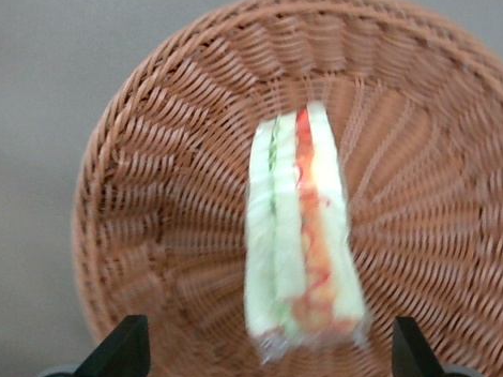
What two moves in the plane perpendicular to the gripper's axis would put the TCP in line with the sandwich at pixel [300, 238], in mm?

Right by 10 mm and up by 26 mm.

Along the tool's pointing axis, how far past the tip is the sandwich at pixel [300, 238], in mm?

28 mm.

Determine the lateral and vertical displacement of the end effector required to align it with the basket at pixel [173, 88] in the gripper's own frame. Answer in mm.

Left by 67 mm and up by 98 mm.

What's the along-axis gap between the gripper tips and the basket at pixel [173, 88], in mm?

105 mm.

